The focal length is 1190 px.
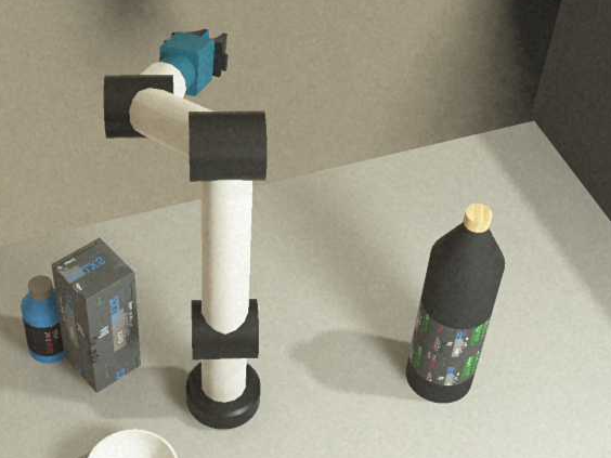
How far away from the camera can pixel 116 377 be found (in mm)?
1523

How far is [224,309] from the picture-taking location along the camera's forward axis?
1348mm

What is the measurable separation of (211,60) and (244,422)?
45.7 cm

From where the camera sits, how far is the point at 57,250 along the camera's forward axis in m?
1.673

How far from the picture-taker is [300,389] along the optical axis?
1.538 metres

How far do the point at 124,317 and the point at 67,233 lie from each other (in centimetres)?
29.0

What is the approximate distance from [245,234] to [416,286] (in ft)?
1.480

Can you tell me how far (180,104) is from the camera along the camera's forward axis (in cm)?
126.9

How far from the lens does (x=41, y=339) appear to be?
1.503 meters

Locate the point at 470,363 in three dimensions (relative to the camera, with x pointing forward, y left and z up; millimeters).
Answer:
(1487, -206, -168)

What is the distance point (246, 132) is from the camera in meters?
1.190

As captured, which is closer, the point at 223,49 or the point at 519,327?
the point at 223,49

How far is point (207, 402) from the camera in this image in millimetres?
1474

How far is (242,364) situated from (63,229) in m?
1.591

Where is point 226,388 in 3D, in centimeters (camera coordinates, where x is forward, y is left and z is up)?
(145.4, 9.6, -19.5)

